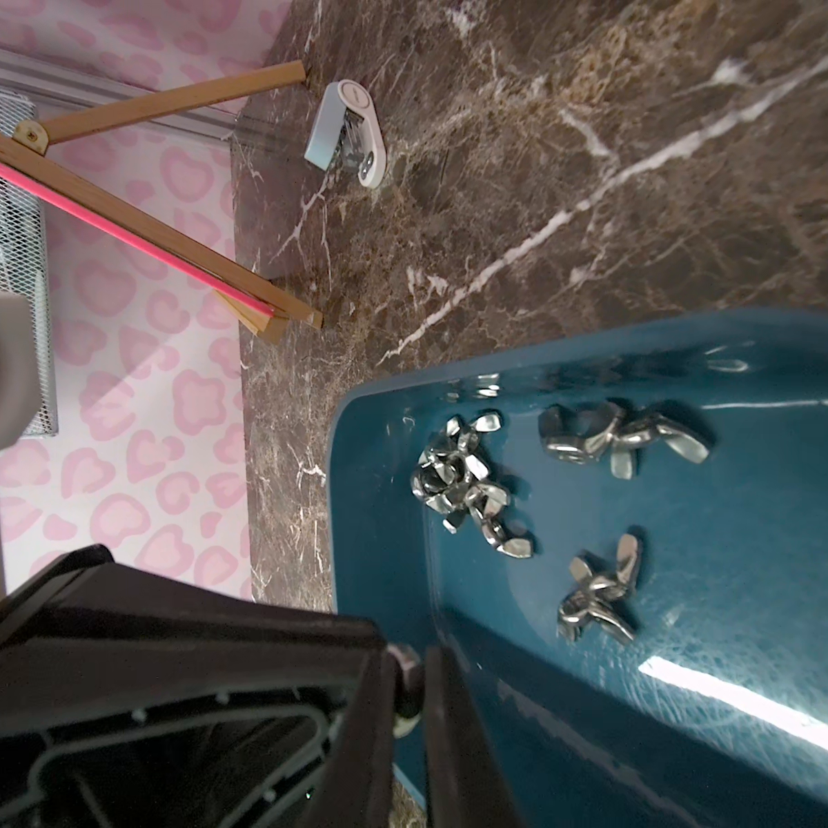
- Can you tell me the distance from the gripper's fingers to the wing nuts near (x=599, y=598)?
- Approximately 11.8 cm.
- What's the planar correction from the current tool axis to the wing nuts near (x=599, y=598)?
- Right: 7.7 cm, down: 5.3 cm.
